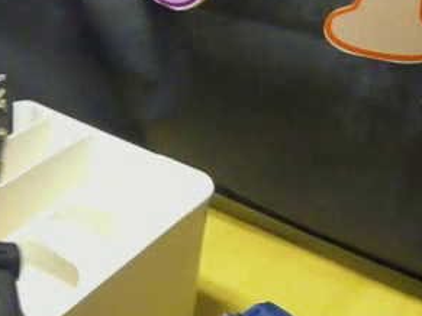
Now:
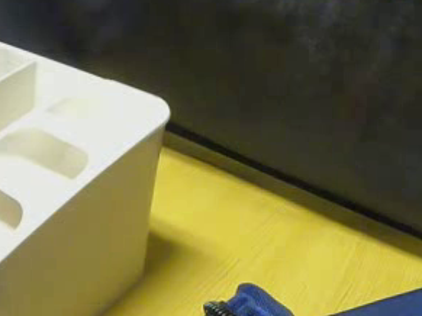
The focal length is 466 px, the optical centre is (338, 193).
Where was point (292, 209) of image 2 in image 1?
[339, 268]
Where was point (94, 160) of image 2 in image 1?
[148, 228]
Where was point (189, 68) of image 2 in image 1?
[237, 138]
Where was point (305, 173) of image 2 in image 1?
[350, 234]
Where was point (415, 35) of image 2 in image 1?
out of view
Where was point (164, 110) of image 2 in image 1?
[209, 183]
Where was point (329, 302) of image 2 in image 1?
out of view
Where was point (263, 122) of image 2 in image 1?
[309, 186]
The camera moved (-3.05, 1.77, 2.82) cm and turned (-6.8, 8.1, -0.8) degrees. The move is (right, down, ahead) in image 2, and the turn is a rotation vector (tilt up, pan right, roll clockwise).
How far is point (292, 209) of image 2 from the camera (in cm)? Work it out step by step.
In image 1: (339, 268)
Lens distortion: too large to triangulate
Depth ≈ 64.3 cm
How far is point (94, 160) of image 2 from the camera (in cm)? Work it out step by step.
In image 1: (148, 228)
Lens distortion: too large to triangulate
Depth ≈ 30.0 cm
